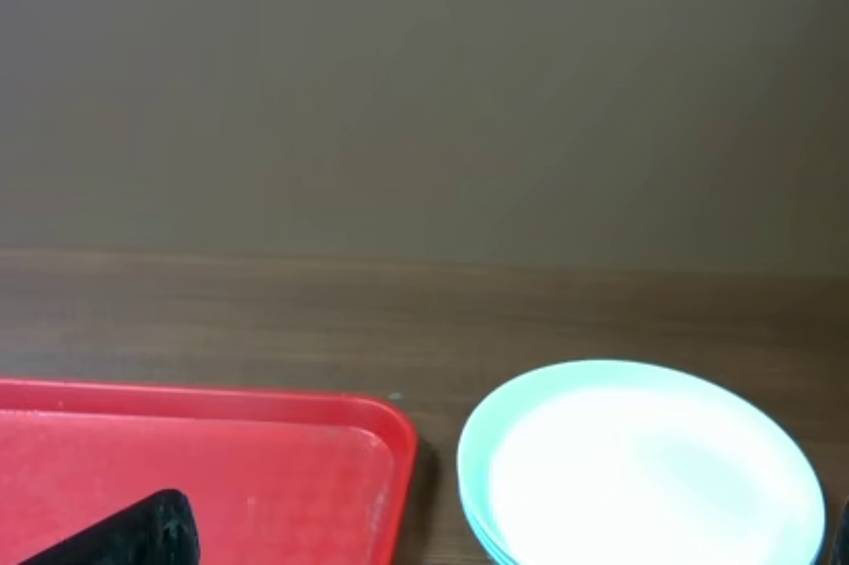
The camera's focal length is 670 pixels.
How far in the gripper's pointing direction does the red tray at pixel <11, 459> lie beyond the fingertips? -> The forward offset of the red tray at pixel <11, 459> from the gripper's fingertips along the tool axis is 0.215 m.
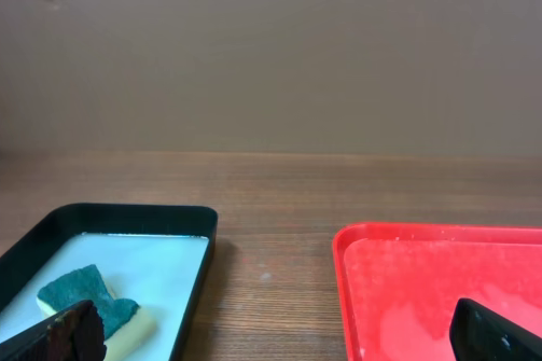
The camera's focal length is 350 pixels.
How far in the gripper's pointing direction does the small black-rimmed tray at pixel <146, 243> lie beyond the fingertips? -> The forward offset of the small black-rimmed tray at pixel <146, 243> from the gripper's fingertips along the tool axis is 0.256 m.
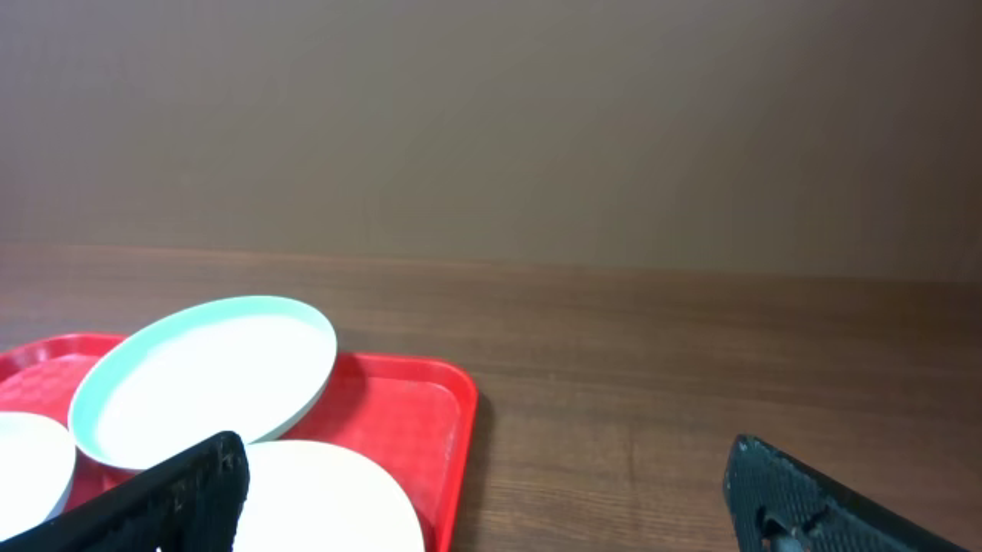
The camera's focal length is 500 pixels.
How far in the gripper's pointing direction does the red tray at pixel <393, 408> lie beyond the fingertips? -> The forward offset of the red tray at pixel <393, 408> from the gripper's fingertips along the tool axis is 0.230 m.
